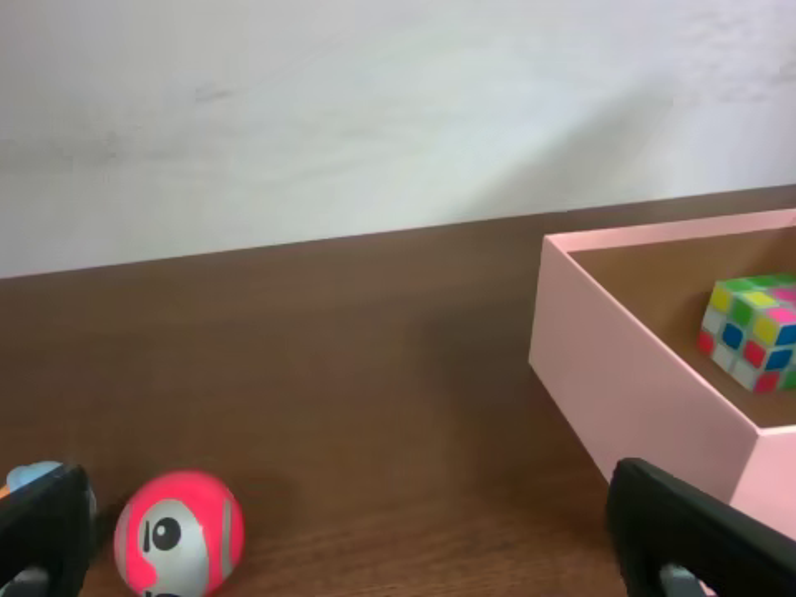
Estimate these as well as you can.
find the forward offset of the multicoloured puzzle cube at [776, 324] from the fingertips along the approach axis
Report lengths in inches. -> 8.2
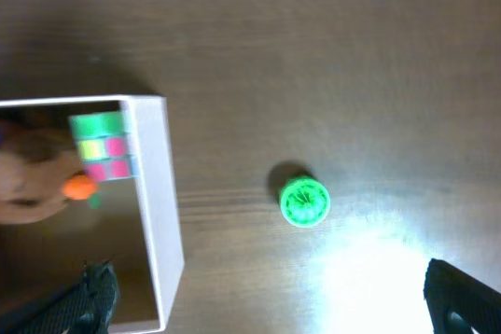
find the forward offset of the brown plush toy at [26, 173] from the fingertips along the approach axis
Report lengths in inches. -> 5.0
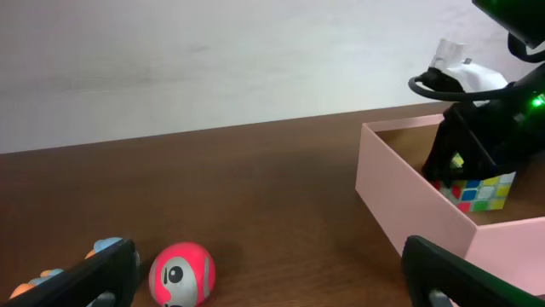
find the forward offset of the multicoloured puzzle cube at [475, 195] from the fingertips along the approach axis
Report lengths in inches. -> 7.3
